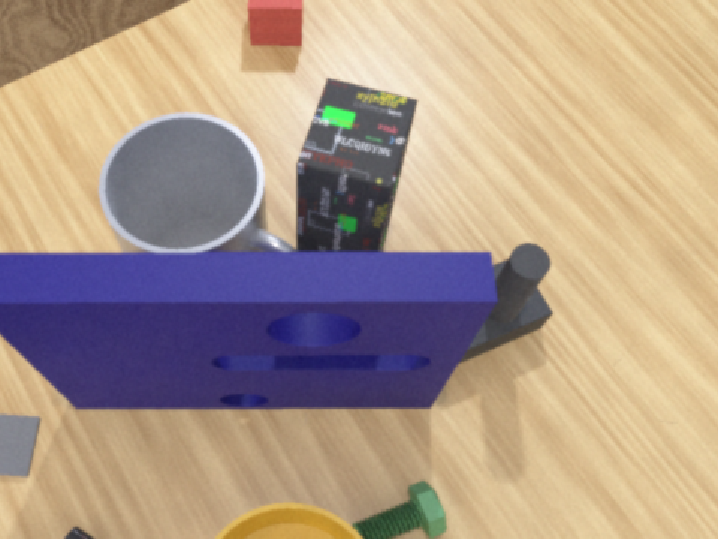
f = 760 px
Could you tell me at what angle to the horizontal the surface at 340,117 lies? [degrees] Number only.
0
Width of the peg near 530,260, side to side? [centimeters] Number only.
2.1
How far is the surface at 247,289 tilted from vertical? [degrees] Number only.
90
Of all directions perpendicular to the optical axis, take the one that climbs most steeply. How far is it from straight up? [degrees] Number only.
65
